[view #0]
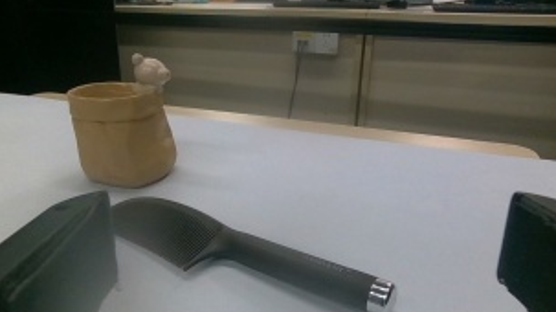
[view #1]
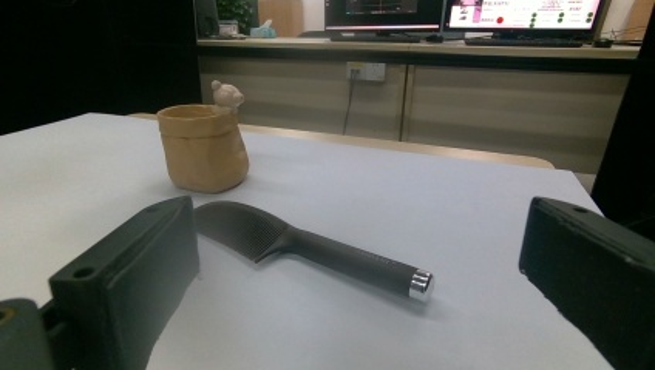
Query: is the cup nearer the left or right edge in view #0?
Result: Left.
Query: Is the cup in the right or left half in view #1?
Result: Left.
